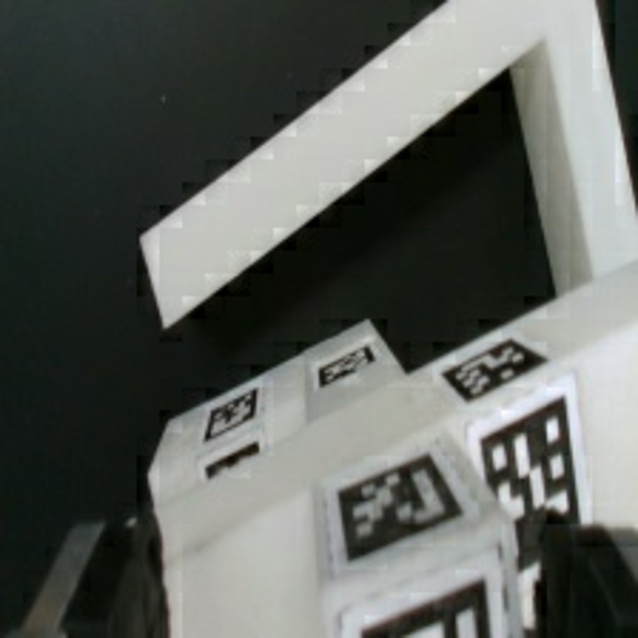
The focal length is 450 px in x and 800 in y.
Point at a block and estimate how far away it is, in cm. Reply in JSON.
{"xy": [414, 542], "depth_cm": 7.3}
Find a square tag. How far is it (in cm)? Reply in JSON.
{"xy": [497, 365], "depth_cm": 10.9}
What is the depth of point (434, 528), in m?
0.074
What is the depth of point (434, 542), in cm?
7.2
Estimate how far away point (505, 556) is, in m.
0.069
